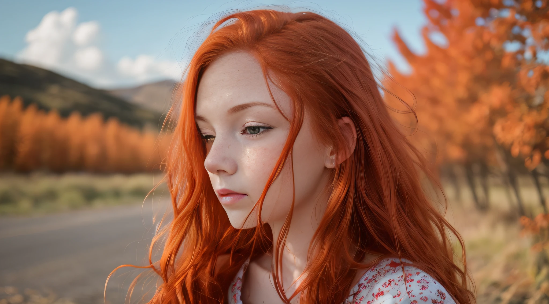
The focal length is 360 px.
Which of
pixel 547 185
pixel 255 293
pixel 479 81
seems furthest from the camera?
pixel 479 81

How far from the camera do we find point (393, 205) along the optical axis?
45.6 inches

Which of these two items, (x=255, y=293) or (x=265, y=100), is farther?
(x=255, y=293)

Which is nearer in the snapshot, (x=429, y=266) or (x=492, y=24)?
(x=429, y=266)

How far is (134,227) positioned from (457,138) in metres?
3.41

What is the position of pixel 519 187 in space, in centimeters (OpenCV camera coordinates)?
(187, 27, 277)

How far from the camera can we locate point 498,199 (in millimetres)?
3051

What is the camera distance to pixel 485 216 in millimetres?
3191

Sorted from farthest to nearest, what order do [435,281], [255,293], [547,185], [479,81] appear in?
[479,81]
[547,185]
[255,293]
[435,281]

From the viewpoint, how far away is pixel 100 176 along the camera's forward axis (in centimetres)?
446

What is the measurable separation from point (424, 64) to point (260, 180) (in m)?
3.21

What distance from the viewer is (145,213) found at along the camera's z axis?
4785mm

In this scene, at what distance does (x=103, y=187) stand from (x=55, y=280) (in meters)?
2.07

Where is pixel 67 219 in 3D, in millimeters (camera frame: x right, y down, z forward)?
(-1977, 644, 3471)

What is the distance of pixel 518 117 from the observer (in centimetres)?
246

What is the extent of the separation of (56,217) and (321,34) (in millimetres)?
3268

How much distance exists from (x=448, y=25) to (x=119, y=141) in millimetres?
4112

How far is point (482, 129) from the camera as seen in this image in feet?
9.75

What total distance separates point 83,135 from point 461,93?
399 centimetres

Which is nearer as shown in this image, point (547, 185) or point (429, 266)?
point (429, 266)

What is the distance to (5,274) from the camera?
7.97 feet

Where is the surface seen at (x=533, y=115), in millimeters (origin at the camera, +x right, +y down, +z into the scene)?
(1657, -236, 2324)

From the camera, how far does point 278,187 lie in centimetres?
109
